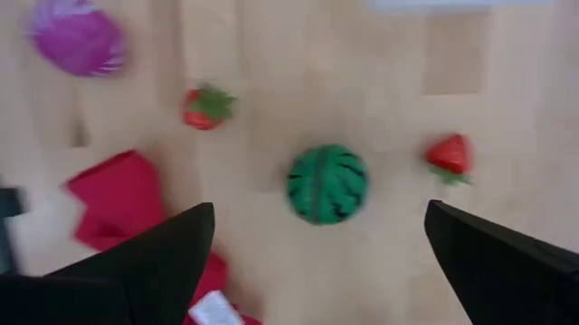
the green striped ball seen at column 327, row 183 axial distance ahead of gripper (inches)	3.5
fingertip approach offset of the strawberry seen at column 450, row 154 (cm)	11.5
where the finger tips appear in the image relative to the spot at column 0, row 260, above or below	above
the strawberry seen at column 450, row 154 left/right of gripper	right
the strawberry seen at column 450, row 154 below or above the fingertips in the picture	above
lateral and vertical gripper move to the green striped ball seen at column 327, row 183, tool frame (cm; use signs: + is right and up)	1.4, -2.7
